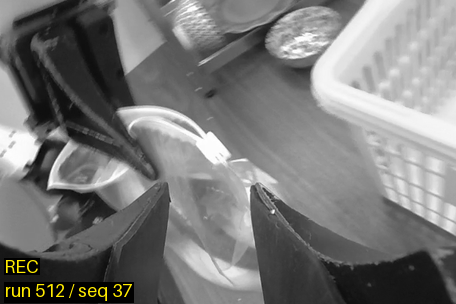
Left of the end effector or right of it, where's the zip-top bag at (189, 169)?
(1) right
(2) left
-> 2
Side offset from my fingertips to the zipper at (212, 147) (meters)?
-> Right 0.002 m
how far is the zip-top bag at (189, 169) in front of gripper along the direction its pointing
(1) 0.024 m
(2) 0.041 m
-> 2
